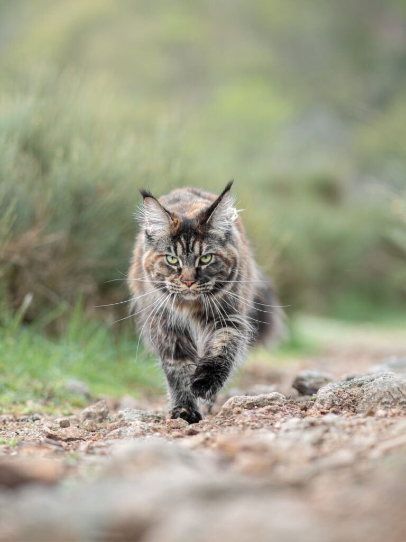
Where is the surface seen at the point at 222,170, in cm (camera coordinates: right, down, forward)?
(39, -200, 1055)

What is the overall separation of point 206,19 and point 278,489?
194 feet

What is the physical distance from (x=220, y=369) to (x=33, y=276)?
3648mm

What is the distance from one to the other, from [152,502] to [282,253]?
428 inches

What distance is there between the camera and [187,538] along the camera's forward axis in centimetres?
134

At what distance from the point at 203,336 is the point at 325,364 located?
5147 mm

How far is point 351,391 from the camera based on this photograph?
123 inches

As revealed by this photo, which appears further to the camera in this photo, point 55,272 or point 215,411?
point 55,272

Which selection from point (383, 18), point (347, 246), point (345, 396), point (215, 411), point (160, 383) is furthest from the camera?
point (383, 18)

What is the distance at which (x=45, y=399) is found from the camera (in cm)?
472

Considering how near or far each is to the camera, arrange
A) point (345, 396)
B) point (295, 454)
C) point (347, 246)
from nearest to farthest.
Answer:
point (295, 454), point (345, 396), point (347, 246)

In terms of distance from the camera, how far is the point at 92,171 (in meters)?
6.83

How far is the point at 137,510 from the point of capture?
1.50 m

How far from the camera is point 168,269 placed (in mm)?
3900

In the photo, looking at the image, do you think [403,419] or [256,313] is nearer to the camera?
[403,419]

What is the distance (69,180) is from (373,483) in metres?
5.73

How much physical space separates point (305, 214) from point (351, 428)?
1674 centimetres

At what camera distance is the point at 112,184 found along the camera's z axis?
7062 mm

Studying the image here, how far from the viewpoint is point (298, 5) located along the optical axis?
51.1m

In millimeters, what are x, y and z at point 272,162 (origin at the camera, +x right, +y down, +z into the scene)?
(3783, -5883, 28906)

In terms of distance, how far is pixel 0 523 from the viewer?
1.58 metres

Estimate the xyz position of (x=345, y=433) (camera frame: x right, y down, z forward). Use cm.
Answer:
(59, 67, 221)

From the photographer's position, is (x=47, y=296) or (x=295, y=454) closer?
(x=295, y=454)
